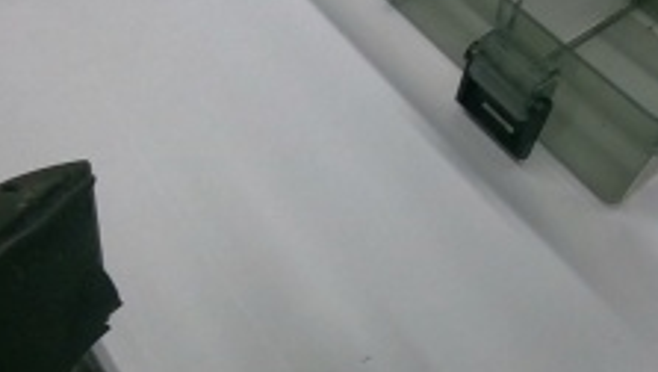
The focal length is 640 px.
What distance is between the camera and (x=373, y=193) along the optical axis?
17.9 cm

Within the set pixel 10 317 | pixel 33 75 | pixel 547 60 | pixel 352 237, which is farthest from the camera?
pixel 33 75

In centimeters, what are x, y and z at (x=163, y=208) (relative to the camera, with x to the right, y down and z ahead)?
(-4.6, 0.6, 18.0)

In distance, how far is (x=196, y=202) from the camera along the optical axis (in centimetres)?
18.1

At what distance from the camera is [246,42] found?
0.209 meters

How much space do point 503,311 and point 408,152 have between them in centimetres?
5.2

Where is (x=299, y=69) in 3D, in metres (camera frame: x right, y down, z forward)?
(-0.009, -0.037, 0.202)

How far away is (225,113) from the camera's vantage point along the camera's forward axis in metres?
0.195

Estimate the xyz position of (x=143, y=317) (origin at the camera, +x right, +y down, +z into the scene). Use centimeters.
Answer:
(-4.7, 3.3, 16.5)

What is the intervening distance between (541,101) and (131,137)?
0.385 ft

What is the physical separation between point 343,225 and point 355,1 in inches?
3.30

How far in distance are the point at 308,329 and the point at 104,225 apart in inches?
2.50

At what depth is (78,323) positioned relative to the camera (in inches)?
3.34

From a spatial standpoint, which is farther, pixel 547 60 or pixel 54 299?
pixel 547 60

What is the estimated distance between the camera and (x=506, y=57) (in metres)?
0.157

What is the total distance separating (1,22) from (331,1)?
0.371 feet

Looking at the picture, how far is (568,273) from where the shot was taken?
164 millimetres

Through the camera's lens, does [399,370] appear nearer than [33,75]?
Yes

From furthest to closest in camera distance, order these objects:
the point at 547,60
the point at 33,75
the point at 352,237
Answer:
the point at 33,75, the point at 352,237, the point at 547,60

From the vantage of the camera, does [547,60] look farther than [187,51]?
No

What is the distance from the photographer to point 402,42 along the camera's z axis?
0.671 feet

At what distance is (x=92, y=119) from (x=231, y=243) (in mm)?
62

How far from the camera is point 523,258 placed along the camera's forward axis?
0.167 metres
